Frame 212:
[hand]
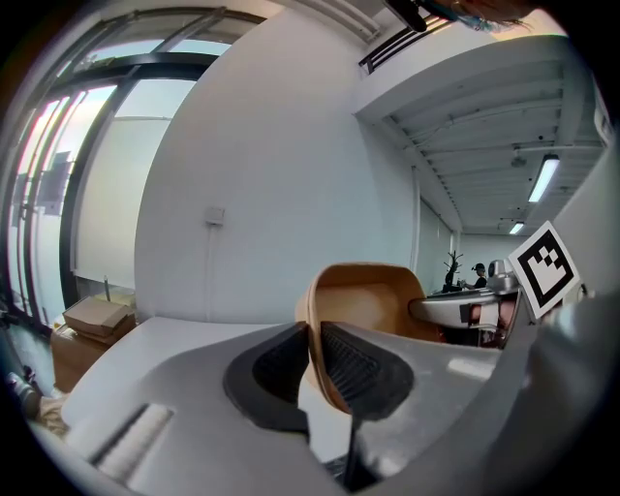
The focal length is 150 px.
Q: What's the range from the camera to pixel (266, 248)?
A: 711 millimetres.
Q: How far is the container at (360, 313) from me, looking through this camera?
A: 153 millimetres.
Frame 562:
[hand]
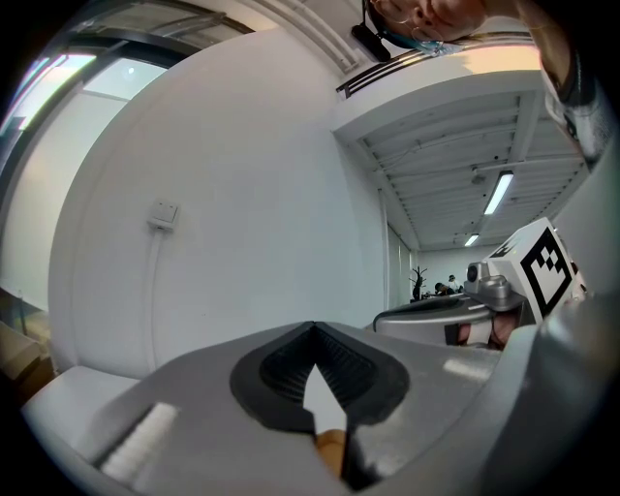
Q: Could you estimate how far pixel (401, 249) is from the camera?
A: 3202 millimetres.
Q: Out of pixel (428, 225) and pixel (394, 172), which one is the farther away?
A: Pixel (428, 225).
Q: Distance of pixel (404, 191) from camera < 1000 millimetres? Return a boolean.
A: False
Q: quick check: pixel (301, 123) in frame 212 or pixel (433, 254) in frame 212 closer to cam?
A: Pixel (301, 123) in frame 212.
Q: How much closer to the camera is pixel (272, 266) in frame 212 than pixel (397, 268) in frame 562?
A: 2006 millimetres.
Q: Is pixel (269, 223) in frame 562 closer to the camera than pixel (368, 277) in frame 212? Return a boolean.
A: False
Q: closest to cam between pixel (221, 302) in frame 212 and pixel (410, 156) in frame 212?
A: Pixel (221, 302) in frame 212.
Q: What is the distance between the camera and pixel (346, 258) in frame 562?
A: 1004 millimetres.
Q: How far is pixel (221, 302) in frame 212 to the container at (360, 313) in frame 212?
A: 690 millimetres.
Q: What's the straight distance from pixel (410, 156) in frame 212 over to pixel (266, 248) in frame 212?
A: 1896 millimetres.
